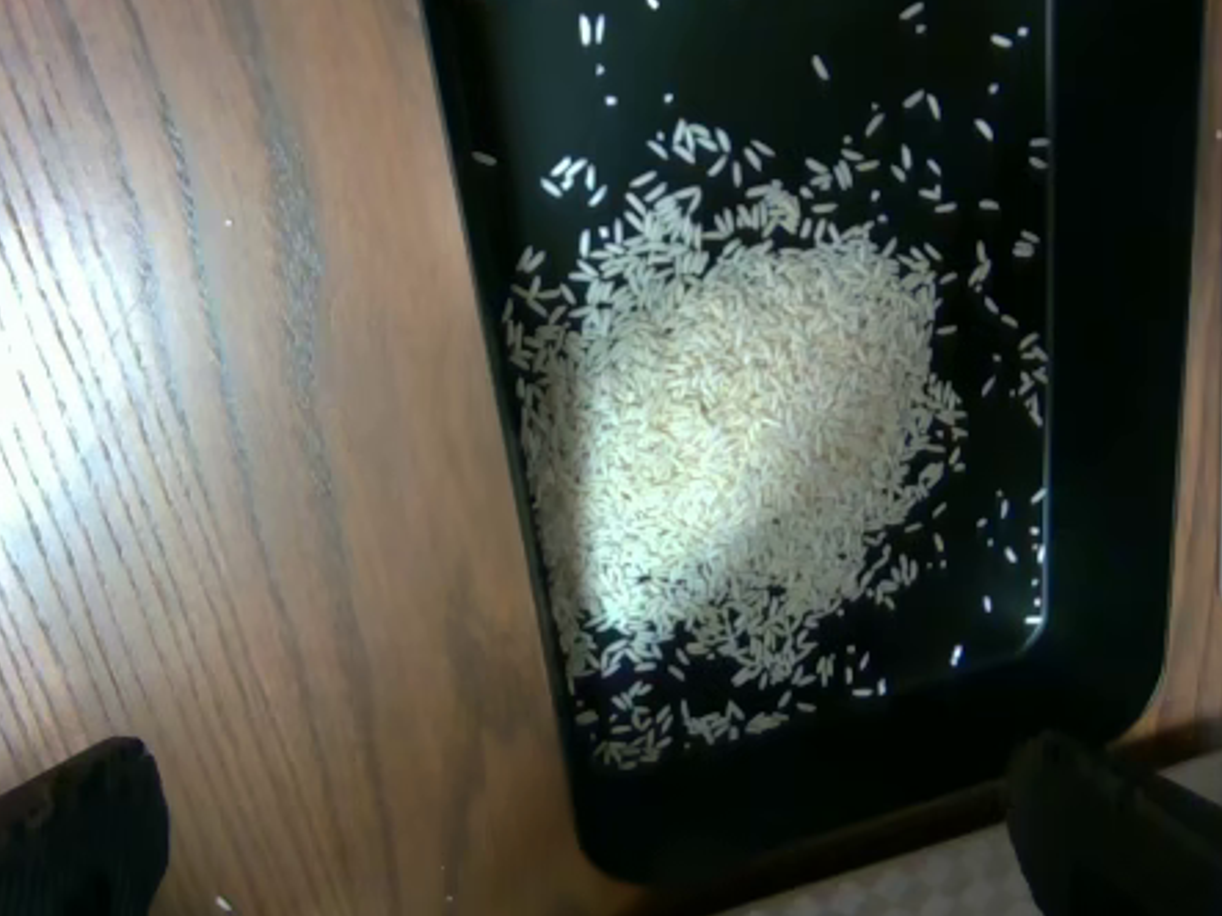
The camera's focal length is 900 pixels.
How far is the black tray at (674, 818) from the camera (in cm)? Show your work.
Real span ≈ 19.2 cm
Edge pixels: (503, 424), (1176, 424)
Span in the image = 1176 - 503 = 673 px
Depth = focal length · real span / span in the image = 900 · 19.2 / 673 = 25.7 cm
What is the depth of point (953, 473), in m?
0.281
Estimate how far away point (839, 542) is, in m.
0.278
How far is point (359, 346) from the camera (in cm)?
23.2
